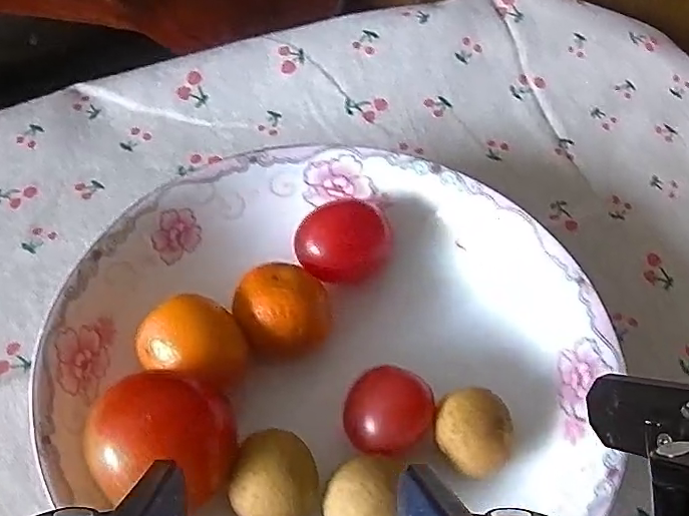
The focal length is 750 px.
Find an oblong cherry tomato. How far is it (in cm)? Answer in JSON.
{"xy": [346, 239], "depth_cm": 25.1}
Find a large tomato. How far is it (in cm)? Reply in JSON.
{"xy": [150, 416], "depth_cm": 19.4}
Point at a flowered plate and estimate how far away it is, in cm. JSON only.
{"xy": [479, 298], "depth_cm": 26.3}
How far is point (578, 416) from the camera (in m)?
0.227
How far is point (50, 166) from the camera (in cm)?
31.3
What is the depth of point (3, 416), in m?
0.246
